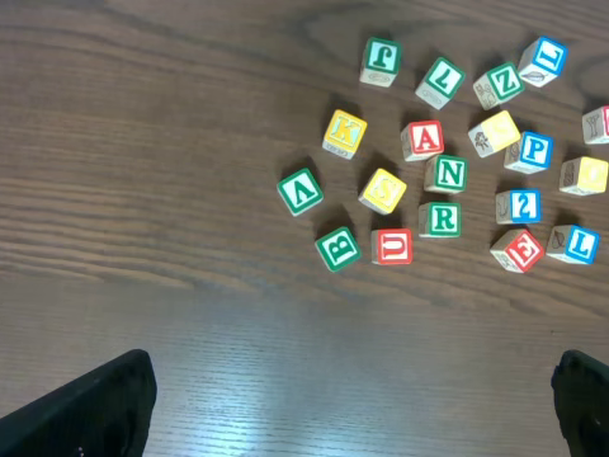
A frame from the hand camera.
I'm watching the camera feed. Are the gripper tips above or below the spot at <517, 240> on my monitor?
Below.
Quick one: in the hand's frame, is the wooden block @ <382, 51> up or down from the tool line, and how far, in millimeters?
Up: 53 mm.
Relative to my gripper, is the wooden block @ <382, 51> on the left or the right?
Right.
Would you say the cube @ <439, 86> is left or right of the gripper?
Right.
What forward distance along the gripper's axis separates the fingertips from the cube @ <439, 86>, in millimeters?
321 mm.
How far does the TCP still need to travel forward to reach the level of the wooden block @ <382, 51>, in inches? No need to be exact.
13 in.
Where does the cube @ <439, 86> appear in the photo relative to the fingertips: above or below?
Above.
